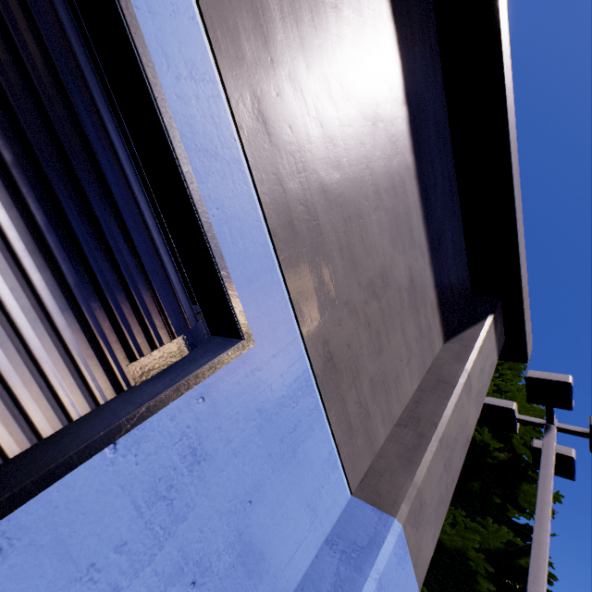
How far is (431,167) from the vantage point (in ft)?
15.3

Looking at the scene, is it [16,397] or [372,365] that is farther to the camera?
[372,365]

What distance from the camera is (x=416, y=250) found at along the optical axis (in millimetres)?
4176

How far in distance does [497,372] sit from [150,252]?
12.0m

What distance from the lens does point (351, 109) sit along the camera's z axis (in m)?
3.04

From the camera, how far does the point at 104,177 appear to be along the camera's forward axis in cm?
174

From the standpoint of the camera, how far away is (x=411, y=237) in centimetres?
405

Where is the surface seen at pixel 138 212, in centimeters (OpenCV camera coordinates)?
(-101, -54, 189)

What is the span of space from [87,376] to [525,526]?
34.8ft

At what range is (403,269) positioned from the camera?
3859 mm

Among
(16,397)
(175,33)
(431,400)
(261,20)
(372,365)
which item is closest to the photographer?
(16,397)

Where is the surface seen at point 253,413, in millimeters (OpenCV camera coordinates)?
(-294, 824, 2068)

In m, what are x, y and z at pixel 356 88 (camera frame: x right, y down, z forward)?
(0.64, -2.18, 3.11)

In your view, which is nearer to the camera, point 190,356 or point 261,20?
point 190,356

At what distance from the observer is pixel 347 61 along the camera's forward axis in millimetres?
2994

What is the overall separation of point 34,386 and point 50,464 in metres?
0.43

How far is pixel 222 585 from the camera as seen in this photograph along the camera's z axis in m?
1.87

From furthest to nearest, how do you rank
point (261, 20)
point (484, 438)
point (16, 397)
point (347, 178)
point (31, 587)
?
point (484, 438), point (347, 178), point (261, 20), point (16, 397), point (31, 587)

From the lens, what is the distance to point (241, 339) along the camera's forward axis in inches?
79.7

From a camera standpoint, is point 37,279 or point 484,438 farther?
point 484,438

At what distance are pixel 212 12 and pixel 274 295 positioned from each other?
187cm

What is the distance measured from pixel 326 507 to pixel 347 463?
41cm

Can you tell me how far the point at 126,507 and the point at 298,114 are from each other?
2.88 meters
